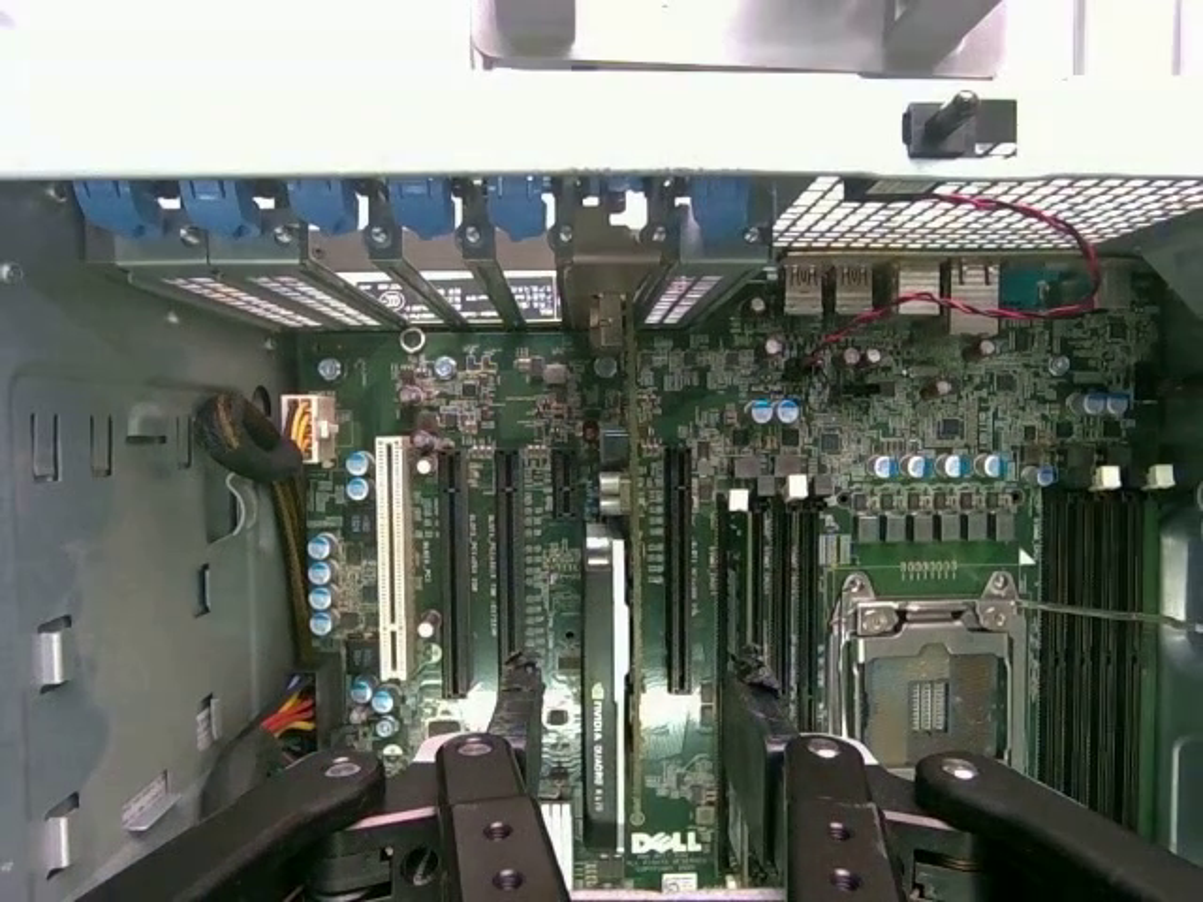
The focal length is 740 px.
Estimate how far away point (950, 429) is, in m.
0.275
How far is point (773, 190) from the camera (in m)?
0.162
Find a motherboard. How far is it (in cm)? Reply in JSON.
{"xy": [670, 508], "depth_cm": 27.1}
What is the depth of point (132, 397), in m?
0.179
